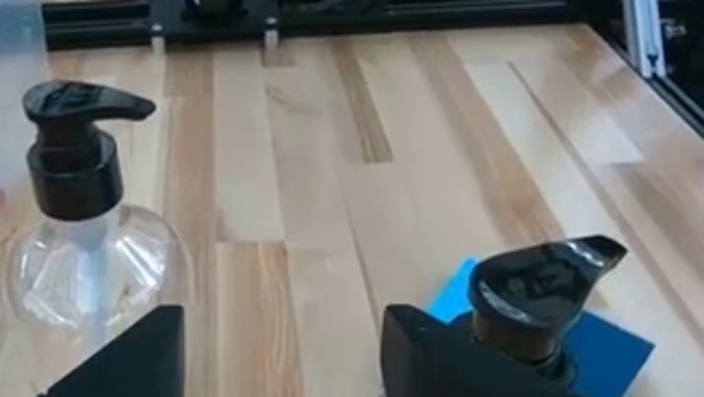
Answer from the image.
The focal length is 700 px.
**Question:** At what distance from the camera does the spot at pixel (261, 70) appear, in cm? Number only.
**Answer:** 60.8

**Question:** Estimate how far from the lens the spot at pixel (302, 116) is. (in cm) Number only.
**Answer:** 55.2

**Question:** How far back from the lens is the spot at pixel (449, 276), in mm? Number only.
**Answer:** 420

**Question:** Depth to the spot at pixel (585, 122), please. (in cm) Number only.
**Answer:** 56.5

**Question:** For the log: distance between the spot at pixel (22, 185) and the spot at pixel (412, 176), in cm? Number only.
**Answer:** 27.2

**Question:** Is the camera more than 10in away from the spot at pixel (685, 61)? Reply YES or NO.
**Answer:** YES

